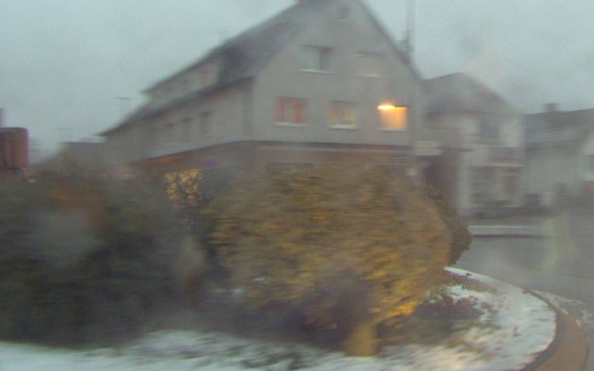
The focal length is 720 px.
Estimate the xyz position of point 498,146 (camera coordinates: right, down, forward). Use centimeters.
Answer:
(1287, -241, 4439)

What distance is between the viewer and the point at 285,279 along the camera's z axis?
5852 mm

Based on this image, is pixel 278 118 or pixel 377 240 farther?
pixel 278 118

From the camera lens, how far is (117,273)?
5.96 m

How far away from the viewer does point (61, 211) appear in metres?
6.40

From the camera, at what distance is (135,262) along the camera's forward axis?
6.10 metres

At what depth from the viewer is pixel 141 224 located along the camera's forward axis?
6.61m

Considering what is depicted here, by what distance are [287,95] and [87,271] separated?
3231cm

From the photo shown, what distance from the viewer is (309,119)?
124 feet

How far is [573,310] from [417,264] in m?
3.16

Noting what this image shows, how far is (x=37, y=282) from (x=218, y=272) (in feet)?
4.73

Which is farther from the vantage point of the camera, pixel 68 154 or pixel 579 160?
pixel 579 160

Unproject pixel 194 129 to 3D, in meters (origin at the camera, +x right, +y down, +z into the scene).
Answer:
(-6.18, -3.33, 45.50)

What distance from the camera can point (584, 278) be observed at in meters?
10.7

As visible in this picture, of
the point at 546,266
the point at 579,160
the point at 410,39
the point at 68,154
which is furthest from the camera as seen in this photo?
the point at 579,160

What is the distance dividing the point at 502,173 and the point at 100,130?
117ft

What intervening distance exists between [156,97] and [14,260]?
49901 mm

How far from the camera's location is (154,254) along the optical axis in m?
6.27

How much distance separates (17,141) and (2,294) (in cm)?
383

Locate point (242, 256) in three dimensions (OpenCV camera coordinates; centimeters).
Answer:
(-43, 56, 607)

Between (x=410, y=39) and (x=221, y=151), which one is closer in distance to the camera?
(x=410, y=39)

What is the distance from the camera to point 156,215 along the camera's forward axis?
6.83 meters

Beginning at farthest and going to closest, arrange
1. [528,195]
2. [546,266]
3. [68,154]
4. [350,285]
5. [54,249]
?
[528,195] → [546,266] → [68,154] → [54,249] → [350,285]
